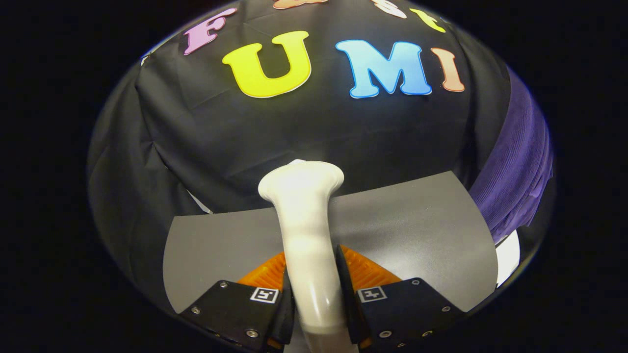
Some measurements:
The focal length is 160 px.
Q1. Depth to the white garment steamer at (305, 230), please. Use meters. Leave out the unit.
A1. 0.122

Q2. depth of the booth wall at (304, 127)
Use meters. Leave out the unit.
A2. 0.565

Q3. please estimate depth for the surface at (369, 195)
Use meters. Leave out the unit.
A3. 0.206

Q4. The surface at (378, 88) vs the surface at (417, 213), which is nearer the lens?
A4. surface at (417, 213)

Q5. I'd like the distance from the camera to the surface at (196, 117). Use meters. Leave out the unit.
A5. 0.411

